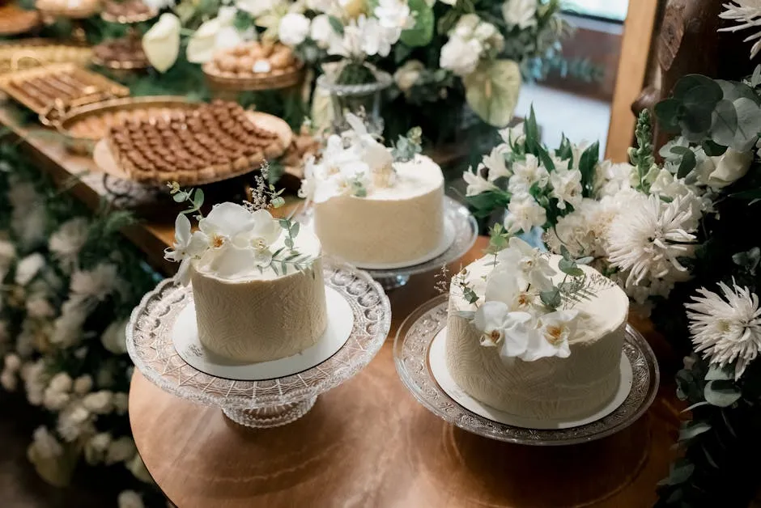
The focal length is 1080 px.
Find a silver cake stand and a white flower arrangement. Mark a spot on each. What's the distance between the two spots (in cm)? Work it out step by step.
Silver cake stand: at (269, 391), depth ≈ 125.9 cm
White flower arrangement: at (527, 302), depth ≈ 119.2 cm
Offset across the image ≈ 31.0 cm
Depth offset = 125.9 - 119.2 = 6.7 cm
Distance = √(offset across the image² + depth offset²) = √(31.0² + 6.7²) = 31.7 cm
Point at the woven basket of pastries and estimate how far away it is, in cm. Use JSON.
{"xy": [193, 146], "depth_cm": 183.1}
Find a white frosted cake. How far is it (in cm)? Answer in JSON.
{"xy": [535, 335], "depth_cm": 116.1}
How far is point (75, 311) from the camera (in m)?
2.007
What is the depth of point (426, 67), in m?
1.950
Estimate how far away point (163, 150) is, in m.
1.797
